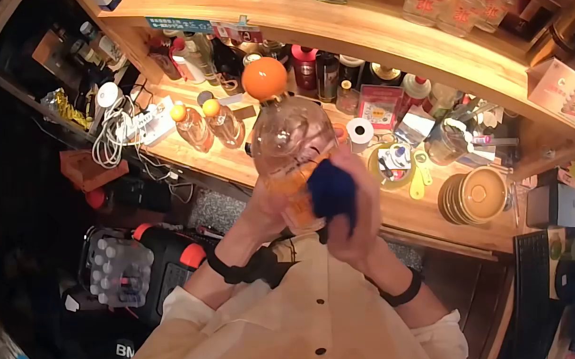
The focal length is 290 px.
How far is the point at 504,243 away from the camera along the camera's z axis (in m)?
0.667

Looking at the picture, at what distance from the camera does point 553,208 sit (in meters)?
0.548

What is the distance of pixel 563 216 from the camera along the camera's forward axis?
0.528m

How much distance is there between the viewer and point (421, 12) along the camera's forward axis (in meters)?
0.391

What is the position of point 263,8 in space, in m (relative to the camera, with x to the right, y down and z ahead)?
(-0.050, -0.311, 0.463)

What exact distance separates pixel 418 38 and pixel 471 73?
0.360 feet

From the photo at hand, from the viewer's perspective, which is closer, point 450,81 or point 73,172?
point 450,81

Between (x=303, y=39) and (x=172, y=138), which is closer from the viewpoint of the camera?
(x=303, y=39)

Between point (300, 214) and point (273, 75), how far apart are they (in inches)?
5.65

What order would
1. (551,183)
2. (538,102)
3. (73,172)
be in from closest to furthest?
(538,102) < (551,183) < (73,172)

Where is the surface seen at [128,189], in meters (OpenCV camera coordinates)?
(-0.716, 0.053, 1.155)

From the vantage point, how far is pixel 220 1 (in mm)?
483

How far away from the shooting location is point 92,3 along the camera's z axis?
49.3 cm

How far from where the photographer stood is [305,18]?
44.8cm

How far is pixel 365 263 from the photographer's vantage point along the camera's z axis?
35.8cm

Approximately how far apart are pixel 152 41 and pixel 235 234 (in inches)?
28.39

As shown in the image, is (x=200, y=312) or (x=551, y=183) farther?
(x=551, y=183)

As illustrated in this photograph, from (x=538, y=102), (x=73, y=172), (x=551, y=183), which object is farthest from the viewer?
(x=73, y=172)

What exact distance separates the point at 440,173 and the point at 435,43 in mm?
433

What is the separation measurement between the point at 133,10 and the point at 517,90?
2.683ft

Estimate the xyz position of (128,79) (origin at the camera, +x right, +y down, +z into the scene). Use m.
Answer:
(-0.588, -0.348, 0.891)

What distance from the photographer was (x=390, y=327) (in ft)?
1.059

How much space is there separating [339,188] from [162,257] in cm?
82.4
